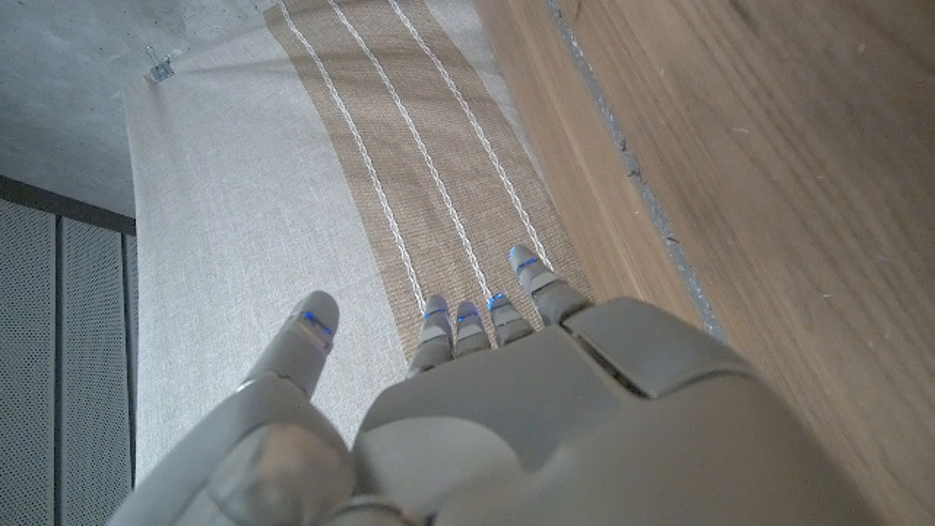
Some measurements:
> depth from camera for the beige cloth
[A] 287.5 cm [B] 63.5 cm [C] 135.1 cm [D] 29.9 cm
B
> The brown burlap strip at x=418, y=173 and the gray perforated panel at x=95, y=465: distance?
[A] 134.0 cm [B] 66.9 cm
A
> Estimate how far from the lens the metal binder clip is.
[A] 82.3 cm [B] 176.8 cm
A
